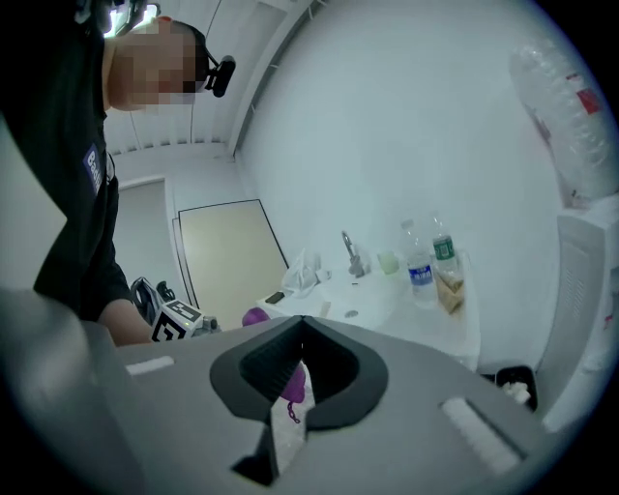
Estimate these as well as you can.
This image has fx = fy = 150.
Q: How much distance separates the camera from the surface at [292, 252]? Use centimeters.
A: ~142.7 cm
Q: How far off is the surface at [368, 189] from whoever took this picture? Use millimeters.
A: ~688 mm
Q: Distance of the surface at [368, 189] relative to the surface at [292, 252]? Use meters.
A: ~0.945 m
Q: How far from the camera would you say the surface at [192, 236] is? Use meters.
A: ~1.217 m
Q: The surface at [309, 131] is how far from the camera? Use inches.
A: ~34.5 in
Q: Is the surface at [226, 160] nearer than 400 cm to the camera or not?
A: yes
